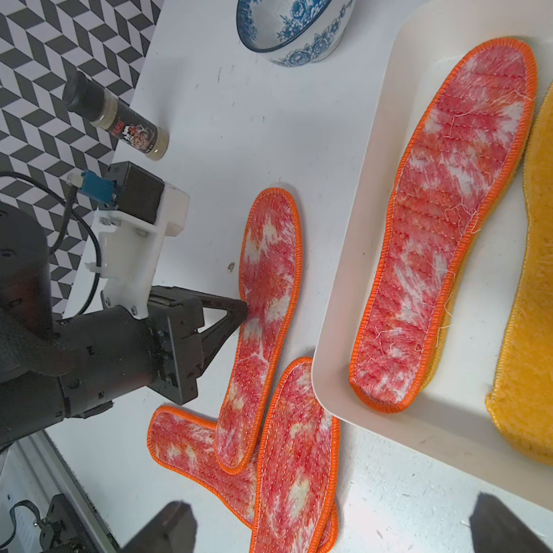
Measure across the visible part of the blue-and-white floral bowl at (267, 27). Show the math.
Actual size: about 9.7 cm
Edges: (237, 32), (343, 32)
Size in pixels = 343 - 237 = 106 px
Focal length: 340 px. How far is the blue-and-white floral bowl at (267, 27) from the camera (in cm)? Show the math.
Distance = focal length * actual size / size in pixels = 340 * 9.7 / 106 = 31.1 cm
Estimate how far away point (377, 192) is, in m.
0.255
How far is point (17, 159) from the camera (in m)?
0.479
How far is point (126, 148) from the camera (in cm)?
49.7
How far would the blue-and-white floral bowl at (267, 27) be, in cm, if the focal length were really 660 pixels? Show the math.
Distance = focal length * actual size / size in pixels = 660 * 9.7 / 106 = 60.4 cm
